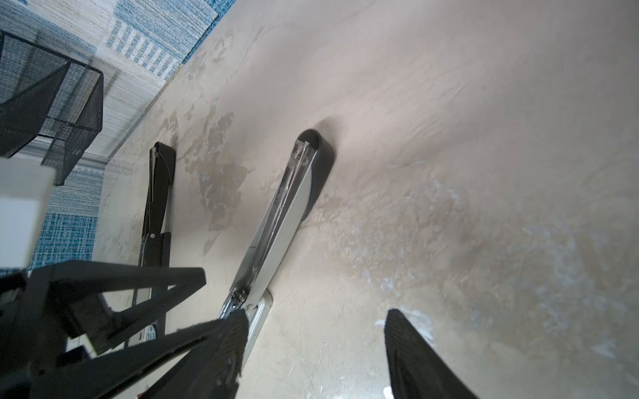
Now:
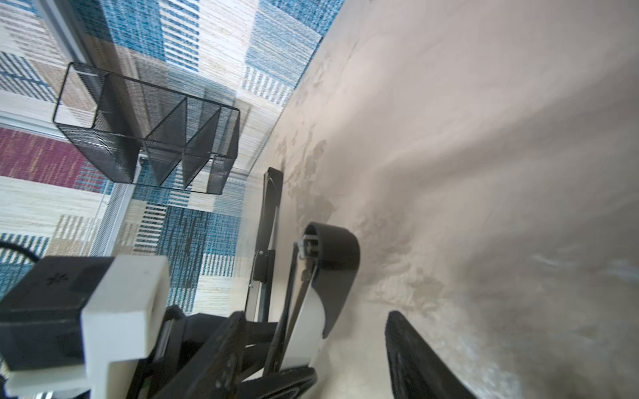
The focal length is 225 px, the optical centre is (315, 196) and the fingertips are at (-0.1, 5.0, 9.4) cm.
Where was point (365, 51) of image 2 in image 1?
[272, 36]
